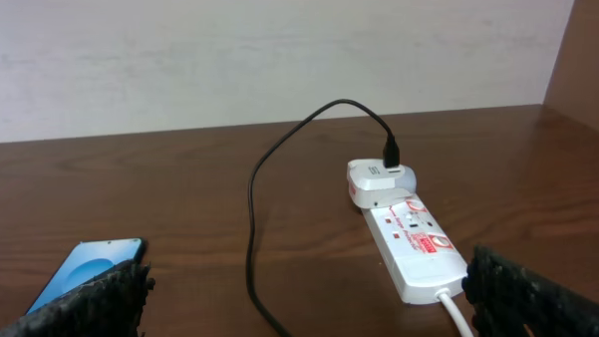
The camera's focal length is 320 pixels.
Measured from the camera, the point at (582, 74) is 56.9 centimetres away.
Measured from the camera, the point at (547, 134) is 55.0 centimetres away.
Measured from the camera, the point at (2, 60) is 51.5 centimetres away.
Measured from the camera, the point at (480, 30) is 58.1 centimetres away.
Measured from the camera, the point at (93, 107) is 56.8 centimetres away.
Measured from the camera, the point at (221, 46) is 54.5 centimetres away.
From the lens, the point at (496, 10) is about 56.7 centimetres away.
